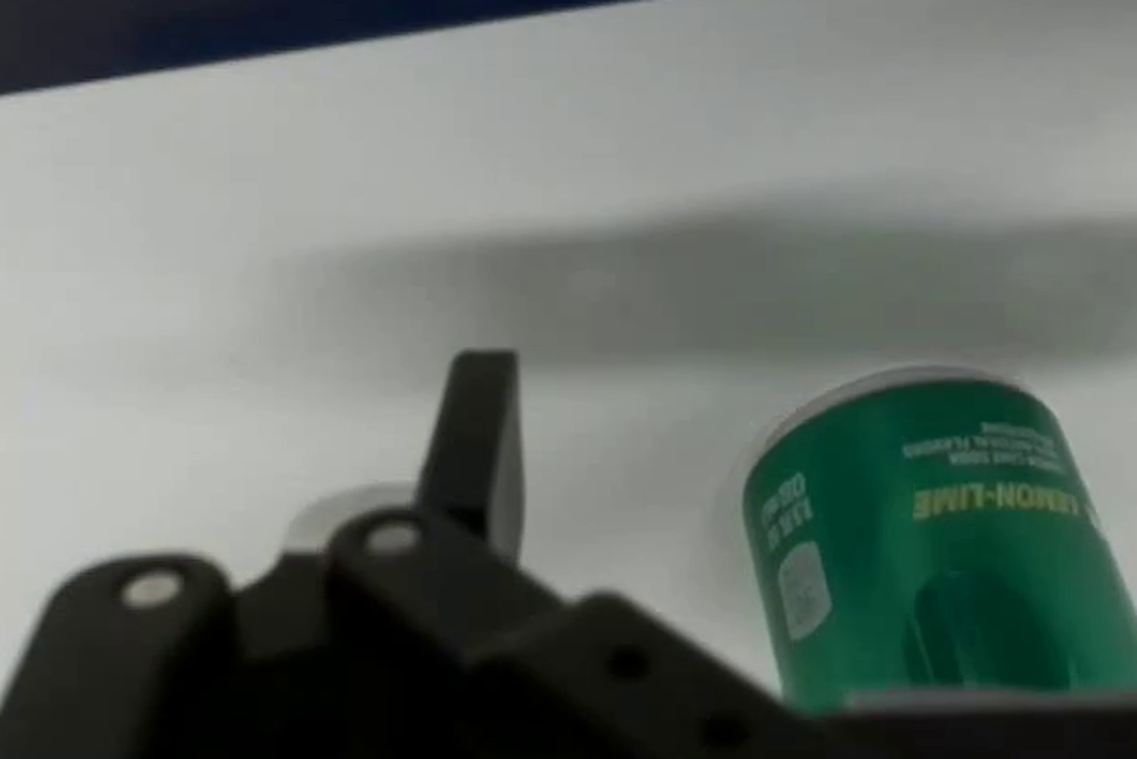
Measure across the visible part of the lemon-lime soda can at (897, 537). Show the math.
True span ≈ 5.5 cm
Endpoints: (748, 548), (1098, 524)
Span in pixels = √((1098 − 748)² + (548 − 524)²) = 351 px
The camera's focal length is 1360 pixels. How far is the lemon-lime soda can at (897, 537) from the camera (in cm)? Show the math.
Distance from the camera = focal length × true span / span in pixels = 1360 × 5.5 / 351 = 21.3 cm
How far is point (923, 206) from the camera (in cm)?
19.6
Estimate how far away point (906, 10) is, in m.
0.171
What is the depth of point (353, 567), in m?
0.109
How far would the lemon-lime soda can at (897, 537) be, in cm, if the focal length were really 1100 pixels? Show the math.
Distance from the camera = focal length × true span / span in pixels = 1100 × 5.5 / 351 = 17.2 cm
